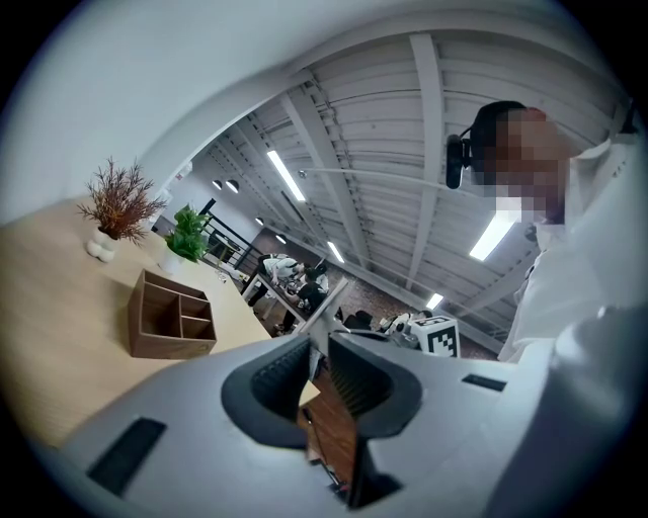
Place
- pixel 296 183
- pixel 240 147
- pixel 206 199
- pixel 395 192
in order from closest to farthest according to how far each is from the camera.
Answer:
pixel 395 192, pixel 296 183, pixel 240 147, pixel 206 199

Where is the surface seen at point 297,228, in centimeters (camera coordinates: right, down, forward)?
(-80.6, -99.5, 482.4)

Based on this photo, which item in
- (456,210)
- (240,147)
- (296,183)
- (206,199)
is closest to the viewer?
(456,210)

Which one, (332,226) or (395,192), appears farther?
(332,226)

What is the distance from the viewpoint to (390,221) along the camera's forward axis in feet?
8.98

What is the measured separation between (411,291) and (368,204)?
9.722 ft

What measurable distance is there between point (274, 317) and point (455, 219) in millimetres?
3544

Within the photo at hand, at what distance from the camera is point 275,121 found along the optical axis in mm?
2071

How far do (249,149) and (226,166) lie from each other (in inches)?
59.86

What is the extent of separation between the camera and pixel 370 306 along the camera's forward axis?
413.6cm

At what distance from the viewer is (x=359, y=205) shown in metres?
2.95

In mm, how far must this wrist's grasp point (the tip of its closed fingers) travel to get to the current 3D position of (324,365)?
2638

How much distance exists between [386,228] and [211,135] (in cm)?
309.4

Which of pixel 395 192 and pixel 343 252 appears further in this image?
pixel 343 252

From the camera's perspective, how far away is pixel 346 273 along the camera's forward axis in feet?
15.42

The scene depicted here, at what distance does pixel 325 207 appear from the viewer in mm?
3708

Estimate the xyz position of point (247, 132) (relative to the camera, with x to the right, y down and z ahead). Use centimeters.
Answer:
(-155.9, -266.2, 245.6)

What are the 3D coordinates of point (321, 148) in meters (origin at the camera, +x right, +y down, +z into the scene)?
(-0.010, -1.608, 1.928)

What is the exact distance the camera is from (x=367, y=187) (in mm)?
2427

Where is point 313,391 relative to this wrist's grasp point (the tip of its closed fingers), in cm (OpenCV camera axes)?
(-4.1, 44.9, 36.2)

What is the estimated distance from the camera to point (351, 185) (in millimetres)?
2600

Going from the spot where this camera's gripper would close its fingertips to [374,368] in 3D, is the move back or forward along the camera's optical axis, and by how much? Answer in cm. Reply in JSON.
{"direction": "back", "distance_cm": 4.8}

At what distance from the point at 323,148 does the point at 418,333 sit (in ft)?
8.12

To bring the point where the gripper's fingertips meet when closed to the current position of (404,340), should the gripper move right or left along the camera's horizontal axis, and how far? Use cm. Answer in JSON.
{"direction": "right", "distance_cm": 12.0}

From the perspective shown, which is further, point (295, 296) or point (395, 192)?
point (395, 192)

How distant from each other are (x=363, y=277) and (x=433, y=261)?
7.009 ft

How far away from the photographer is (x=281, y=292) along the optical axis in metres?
1.94
